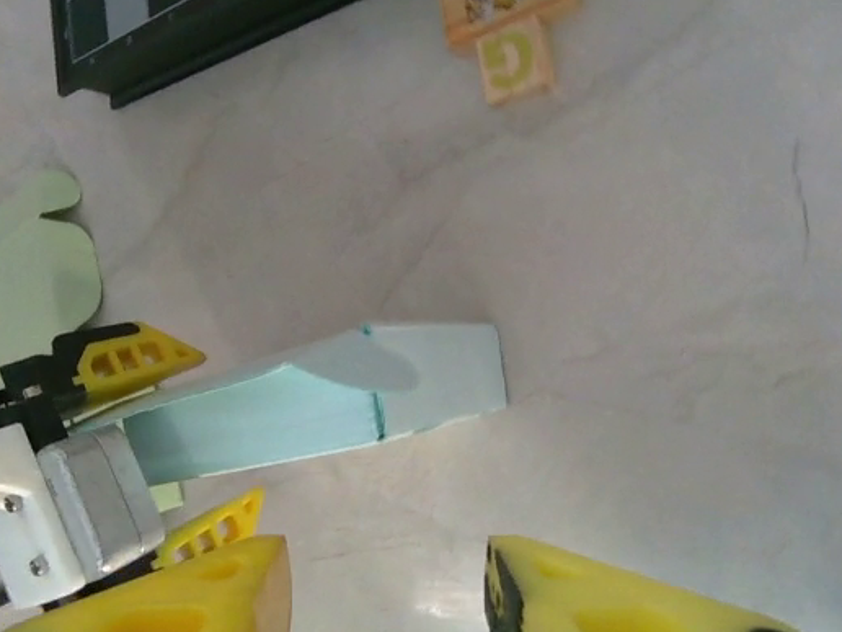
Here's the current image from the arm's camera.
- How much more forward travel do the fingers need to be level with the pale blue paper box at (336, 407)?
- 0.124m
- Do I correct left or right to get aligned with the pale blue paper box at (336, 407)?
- left
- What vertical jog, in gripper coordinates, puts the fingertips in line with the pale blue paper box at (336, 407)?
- down 0.054m
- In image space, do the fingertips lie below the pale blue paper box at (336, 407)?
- yes
